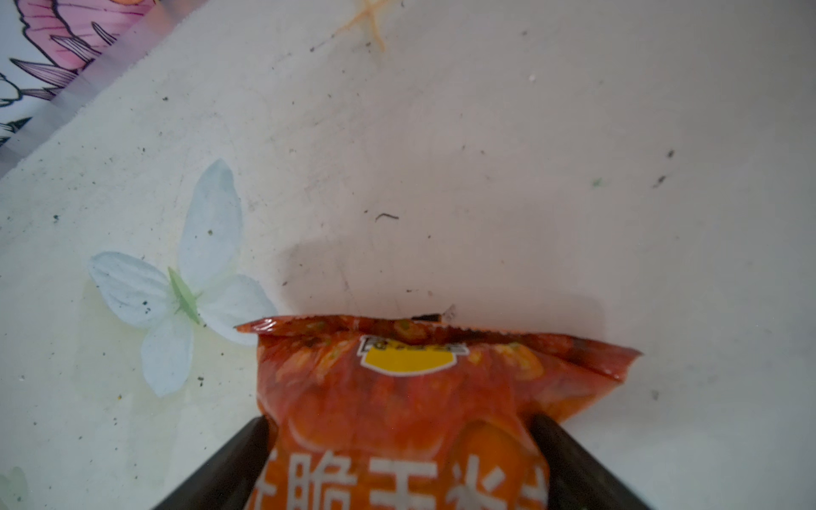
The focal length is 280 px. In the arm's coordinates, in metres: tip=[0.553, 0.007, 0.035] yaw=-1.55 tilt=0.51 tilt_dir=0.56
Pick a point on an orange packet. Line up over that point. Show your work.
Orange packet: pixel (410, 388)
Going straight down, the gripper lands at: (411, 403)
Offset right in the picture ≈ 0.009 m
Offset up in the picture ≈ 0.023 m
Picture right, in the arm's axes = (cos(yaw), sin(yaw)) = (cos(-1.55), sin(-1.55)) = (0.021, -1.000)
Picture up, in the arm's axes = (-sin(yaw), cos(yaw)) = (1.000, 0.021)
Move = offset right × picture right + offset up × picture up = 0.009 × (0.021, -1.000) + 0.023 × (1.000, 0.021) = (0.023, -0.009) m
Target = tip + move = (0.553, 0.007) + (0.023, -0.009) = (0.576, -0.002) m
Length of the move = √(0.023² + (-0.009)²) = 0.025 m
Lined up before moving (within 0.02 m)? 0.025 ≥ 0.02, so no
